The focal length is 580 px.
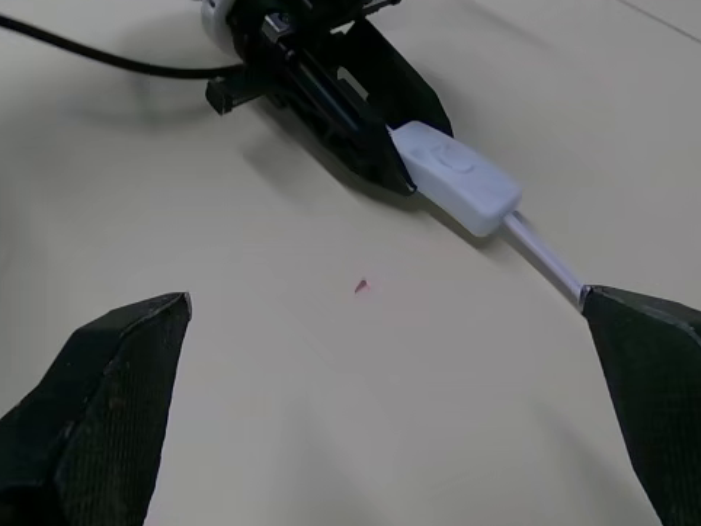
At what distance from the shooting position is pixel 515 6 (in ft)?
1.114

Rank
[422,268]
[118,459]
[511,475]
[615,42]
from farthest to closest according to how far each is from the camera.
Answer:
[615,42], [422,268], [511,475], [118,459]

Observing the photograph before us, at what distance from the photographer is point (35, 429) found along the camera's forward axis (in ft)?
0.194

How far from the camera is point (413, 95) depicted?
0.251 m

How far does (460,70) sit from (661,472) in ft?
0.847

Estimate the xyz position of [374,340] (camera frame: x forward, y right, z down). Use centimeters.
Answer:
(21.1, 0.9, 2.8)

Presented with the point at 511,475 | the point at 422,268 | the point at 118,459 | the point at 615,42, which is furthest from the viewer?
the point at 615,42

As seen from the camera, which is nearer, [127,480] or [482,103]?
[127,480]

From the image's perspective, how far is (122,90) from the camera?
29.5 cm

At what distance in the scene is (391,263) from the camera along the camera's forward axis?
23.1 centimetres

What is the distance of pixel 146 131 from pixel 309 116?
0.296 ft

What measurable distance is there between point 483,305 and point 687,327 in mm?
144

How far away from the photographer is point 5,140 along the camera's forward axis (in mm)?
281

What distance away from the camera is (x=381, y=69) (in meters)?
0.257

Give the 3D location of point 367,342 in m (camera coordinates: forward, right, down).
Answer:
(0.211, 0.006, 0.029)

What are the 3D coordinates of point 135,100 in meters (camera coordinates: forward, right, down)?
(0.292, -0.111, -0.084)

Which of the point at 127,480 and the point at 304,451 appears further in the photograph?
the point at 304,451

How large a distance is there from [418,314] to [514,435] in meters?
0.056

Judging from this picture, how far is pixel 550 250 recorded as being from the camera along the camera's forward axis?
0.231 m

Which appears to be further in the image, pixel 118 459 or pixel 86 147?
pixel 86 147

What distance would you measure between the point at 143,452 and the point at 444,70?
26.9 cm

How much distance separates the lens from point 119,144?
0.275 m

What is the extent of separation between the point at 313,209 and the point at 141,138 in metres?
0.099
